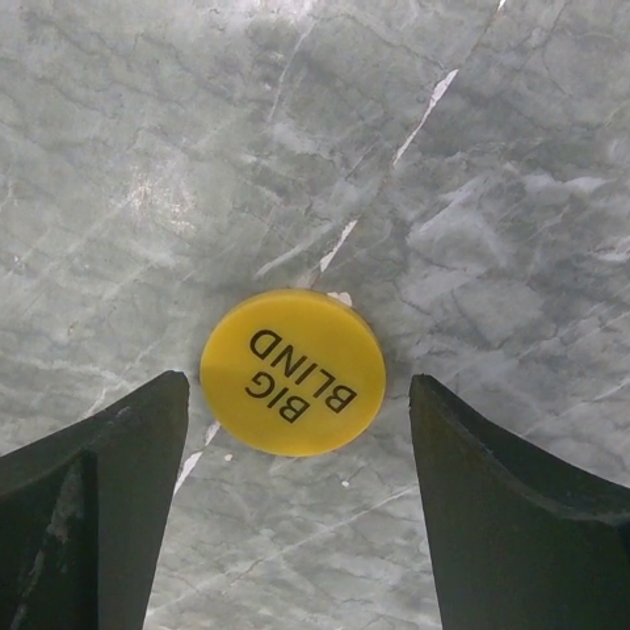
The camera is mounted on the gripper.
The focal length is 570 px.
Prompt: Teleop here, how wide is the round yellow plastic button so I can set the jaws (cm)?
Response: around 5.0cm

